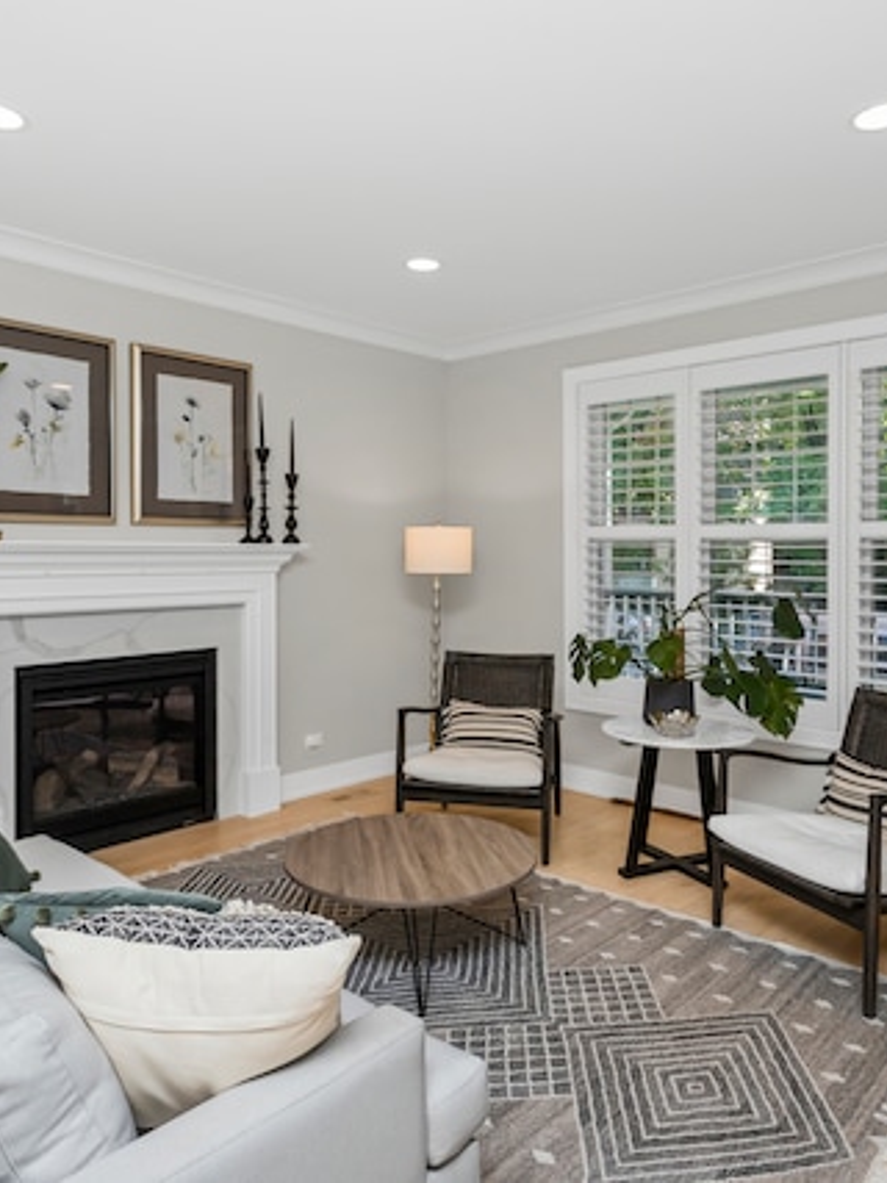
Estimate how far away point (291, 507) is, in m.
4.68
